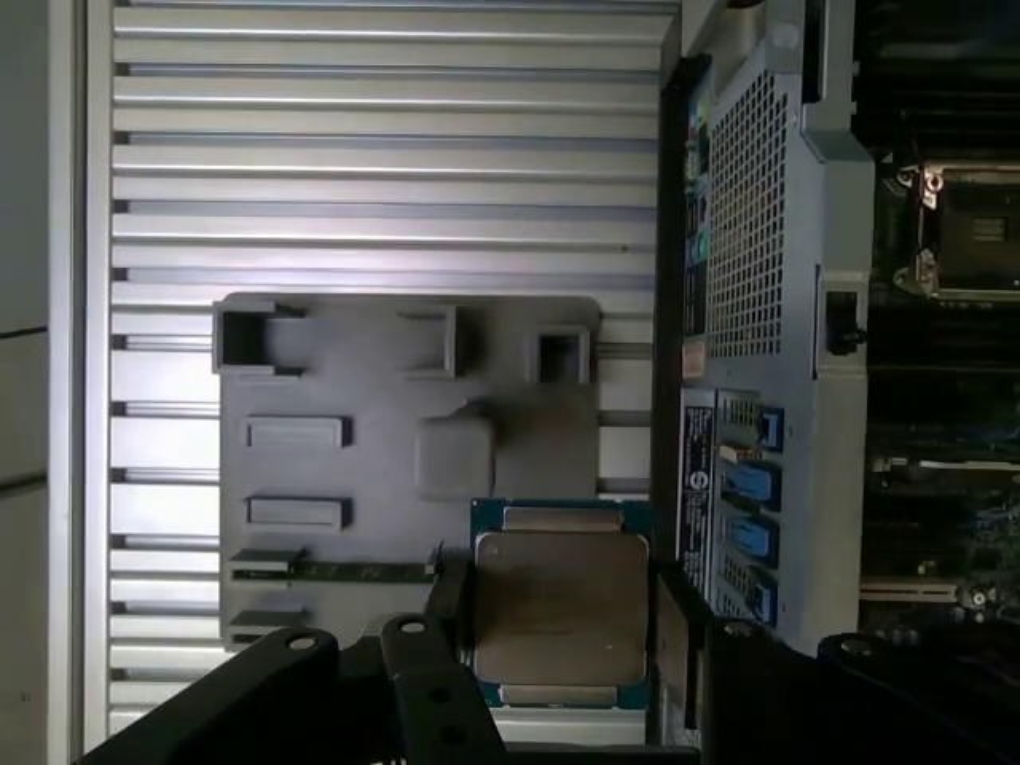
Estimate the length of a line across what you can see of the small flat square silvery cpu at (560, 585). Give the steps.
Real size ≈ 5.1 cm
Edges: (559, 706), (562, 500)
Apparent size = √((562 − 559)² + (706 − 500)²) = 206 px
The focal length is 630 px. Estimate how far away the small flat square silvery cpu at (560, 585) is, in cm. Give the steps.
Depth = focal length × real size ÷ apparent size = 630 × 5.1 ÷ 206 = 15.6 cm
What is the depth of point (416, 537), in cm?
36.5
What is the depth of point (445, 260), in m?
0.367
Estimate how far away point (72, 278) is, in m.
0.368
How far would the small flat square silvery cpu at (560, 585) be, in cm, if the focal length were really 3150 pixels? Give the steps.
Depth = focal length × real size ÷ apparent size = 3150 × 5.1 ÷ 206 = 78.0 cm
